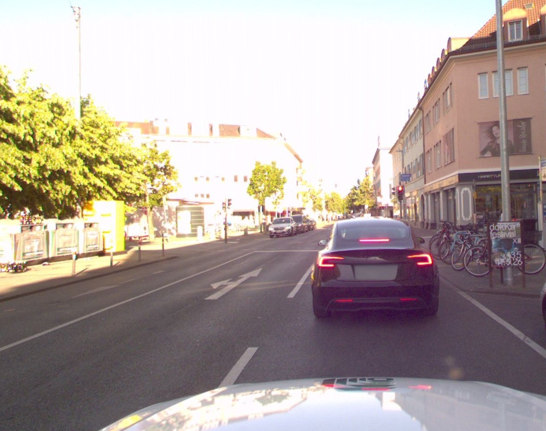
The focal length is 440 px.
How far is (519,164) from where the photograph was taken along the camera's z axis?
23.7 meters

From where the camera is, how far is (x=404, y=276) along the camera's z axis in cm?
568

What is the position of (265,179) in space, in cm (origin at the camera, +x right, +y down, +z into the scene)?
(-35, -357, 4516)

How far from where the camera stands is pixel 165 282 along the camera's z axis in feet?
37.8

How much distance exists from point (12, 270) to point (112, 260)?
143 inches

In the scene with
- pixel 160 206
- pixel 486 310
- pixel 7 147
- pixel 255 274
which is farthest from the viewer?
pixel 160 206

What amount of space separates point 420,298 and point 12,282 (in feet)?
39.0

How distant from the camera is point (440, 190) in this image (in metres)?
31.3

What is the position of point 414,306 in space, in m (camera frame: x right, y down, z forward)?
(1.85, 1.16, 5.45)

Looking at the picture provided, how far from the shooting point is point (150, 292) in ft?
33.1

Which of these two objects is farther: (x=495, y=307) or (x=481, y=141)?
(x=481, y=141)

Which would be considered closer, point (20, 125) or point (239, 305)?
point (239, 305)

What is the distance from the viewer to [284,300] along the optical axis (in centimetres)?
782

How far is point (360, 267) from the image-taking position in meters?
5.76

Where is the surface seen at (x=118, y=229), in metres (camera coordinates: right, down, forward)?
(-6.71, 0.61, 21.55)

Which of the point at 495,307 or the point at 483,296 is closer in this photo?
the point at 495,307

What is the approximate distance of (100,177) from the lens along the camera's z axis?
21.7 m

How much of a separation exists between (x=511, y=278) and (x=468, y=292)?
66.6 inches

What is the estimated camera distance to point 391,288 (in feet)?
18.3

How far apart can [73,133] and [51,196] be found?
306cm

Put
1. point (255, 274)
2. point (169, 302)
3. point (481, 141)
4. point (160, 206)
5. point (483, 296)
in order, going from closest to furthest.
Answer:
point (483, 296) → point (169, 302) → point (255, 274) → point (481, 141) → point (160, 206)

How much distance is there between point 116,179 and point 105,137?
198 centimetres

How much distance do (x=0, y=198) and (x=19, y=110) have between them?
330 cm
